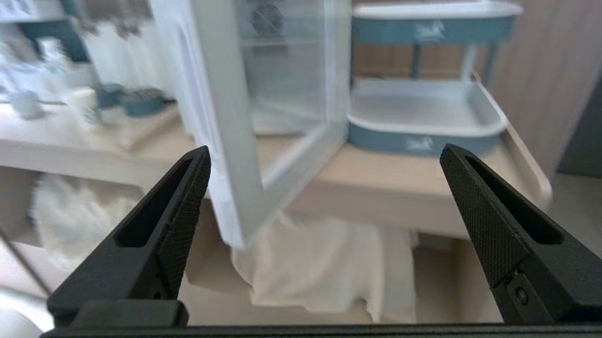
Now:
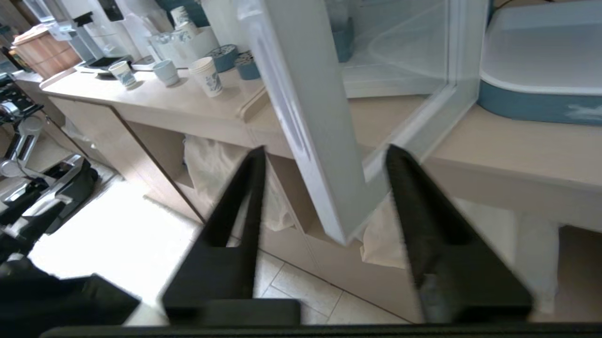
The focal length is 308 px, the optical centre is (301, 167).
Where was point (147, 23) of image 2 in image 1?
[5, 49]
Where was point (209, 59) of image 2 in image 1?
[91, 91]
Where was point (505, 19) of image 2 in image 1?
[362, 86]
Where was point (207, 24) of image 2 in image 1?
[88, 62]
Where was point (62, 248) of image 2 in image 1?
out of view
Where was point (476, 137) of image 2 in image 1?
[348, 164]
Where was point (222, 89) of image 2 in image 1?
[103, 123]
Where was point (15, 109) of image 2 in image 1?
out of view
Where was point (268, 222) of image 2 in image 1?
hidden
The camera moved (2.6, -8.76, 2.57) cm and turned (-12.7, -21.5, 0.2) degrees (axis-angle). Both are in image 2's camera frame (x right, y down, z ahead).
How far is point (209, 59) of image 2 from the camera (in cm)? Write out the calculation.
Match in image 1: (91, 91)
Lens distortion: small
With the camera's turn undone = (91, 91) rotated by (12.7, 21.5, -0.2) degrees = (222, 32)
Shift in y = 32 - 59 = -27 px
Pixels from centre = 32 - 167 = -135 px
Depth = (focal length * move down - pixels from centre * move ahead) / shift = (308 * (-8.76) - (-135) * 2.57) / (-27) = (-2698.08 - (-346.95)) / (-27) = -2351.13 / (-27) = 87.1 cm
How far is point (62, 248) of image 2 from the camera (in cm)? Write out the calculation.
Match in image 1: out of view, so can't triangulate
Depth: about 216.6 cm
